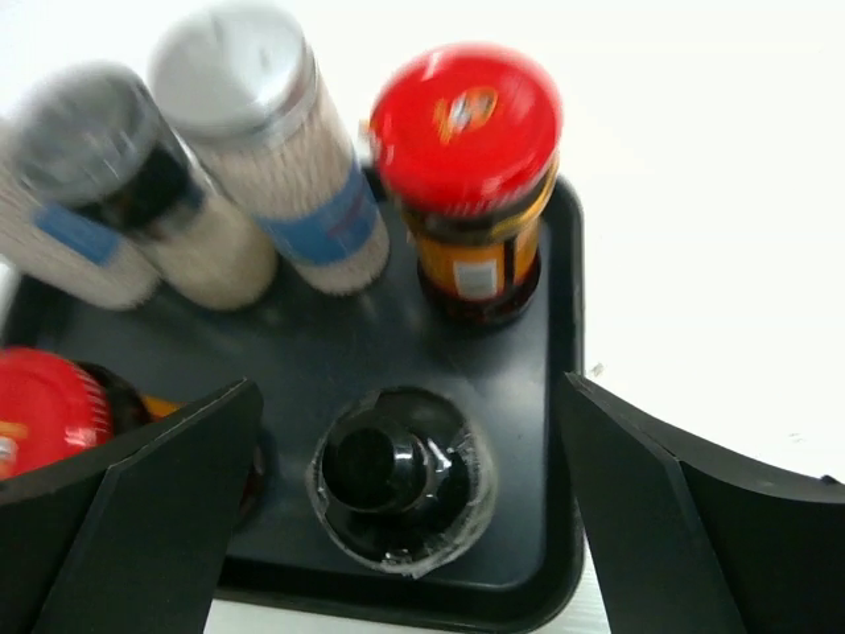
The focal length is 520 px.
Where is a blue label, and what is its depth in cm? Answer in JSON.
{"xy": [336, 230], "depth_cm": 24.6}
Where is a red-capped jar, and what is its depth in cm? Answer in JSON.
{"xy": [468, 119], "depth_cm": 17.3}
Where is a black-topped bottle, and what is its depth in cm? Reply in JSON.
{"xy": [403, 469], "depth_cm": 14.1}
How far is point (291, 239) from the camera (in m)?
0.243
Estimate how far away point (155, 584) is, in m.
0.091
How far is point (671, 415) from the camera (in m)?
0.262
